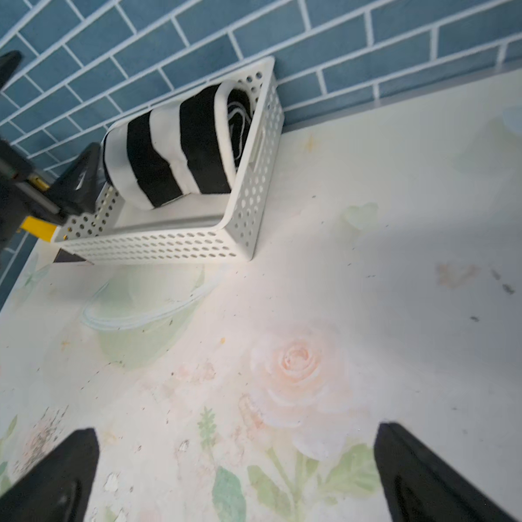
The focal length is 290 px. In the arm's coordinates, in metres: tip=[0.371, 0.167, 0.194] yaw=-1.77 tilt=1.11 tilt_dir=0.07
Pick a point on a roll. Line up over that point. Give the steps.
Roll: at (168, 148)
Going straight down, the gripper lands at: (341, 457)
Gap right in the image: about -0.146 m
Gap up in the image: about 0.342 m
Image right, in the arm's axes = (cos(yaw), sin(yaw)) = (cos(-1.77), sin(-1.77)) = (-0.198, -0.980)
Image up, in the arm's axes = (-sin(yaw), cos(yaw)) = (0.980, -0.198)
Move = gap right * image right + gap up * image up = -0.146 * (-0.198, -0.980) + 0.342 * (0.980, -0.198) = (0.364, 0.075) m
Goal = tip + move = (0.371, 0.167) + (0.364, 0.075) = (0.735, 0.242) m
Length of the move = sqrt(0.364^2 + 0.075^2) = 0.372 m
Lined up to begin with (within 0.02 m)? 0.372 >= 0.02, so no
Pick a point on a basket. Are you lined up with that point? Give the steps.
Basket: at (168, 246)
Going straight down, the gripper lands at: (341, 457)
Gap right in the image: about -0.165 m
Gap up in the image: about 0.222 m
Image right, in the arm's axes = (cos(yaw), sin(yaw)) = (cos(-1.77), sin(-1.77)) = (-0.198, -0.980)
Image up, in the arm's axes = (-sin(yaw), cos(yaw)) = (0.980, -0.198)
Move = gap right * image right + gap up * image up = -0.165 * (-0.198, -0.980) + 0.222 * (0.980, -0.198) = (0.250, 0.118) m
Goal = tip + move = (0.371, 0.167) + (0.250, 0.118) = (0.621, 0.285) m
Length of the move = sqrt(0.250^2 + 0.118^2) = 0.276 m
Lined up (within 0.02 m)? 0.276 >= 0.02, so no
